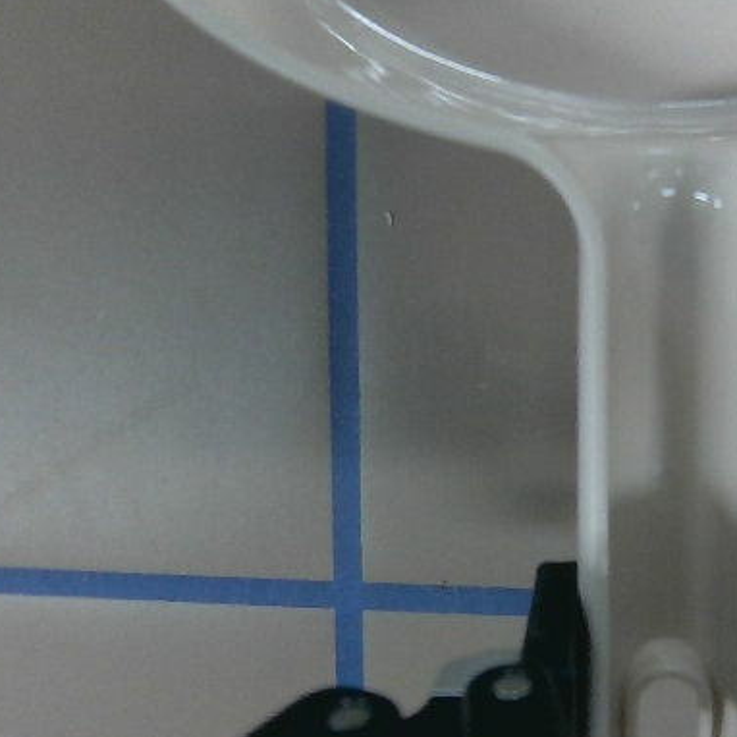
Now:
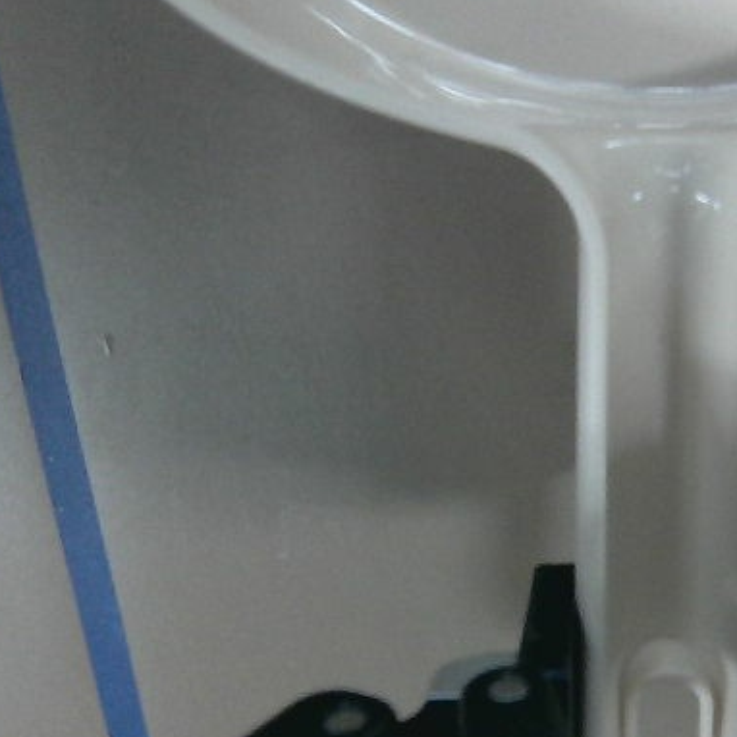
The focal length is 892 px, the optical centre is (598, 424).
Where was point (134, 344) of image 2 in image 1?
[411, 252]
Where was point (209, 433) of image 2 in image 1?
[452, 318]
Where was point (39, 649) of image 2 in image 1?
[310, 460]
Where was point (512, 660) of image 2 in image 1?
on the gripper
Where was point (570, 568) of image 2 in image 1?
on the gripper
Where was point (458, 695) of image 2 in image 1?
on the gripper
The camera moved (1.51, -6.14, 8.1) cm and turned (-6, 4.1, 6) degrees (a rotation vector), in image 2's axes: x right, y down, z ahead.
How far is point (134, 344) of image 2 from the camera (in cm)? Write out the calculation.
Same point in image 1: (411, 252)
Lens distortion: small
With the camera's turn undone = (411, 252) rotated by (6, -4.1, -6) degrees = (315, 174)
Shift in x = 315 - 134 = 181 px
Pixels from centre = 315 - 598 = -283 px
Depth = (focal length * move right - pixels from centre * move ahead) / shift = (892 * 1.51 - (-283) * 8.1) / 181 = (1346.92 - (-2292.3)) / 181 = 3639.22 / 181 = 20.1 cm
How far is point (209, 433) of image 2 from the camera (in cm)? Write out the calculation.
Same point in image 1: (452, 318)
Lens distortion: small
With the camera's turn undone = (452, 318) rotated by (6, -4.1, -6) degrees = (367, 239)
Shift in y = 239 - 433 = -194 px
Pixels from centre = 239 - 424 = -185 px
Depth = (focal length * move down - pixels from centre * move ahead) / shift = (892 * (-6.14) - (-185) * 8.1) / (-194) = (-5476.88 - (-1498.5)) / (-194) = -3978.38 / (-194) = 20.5 cm
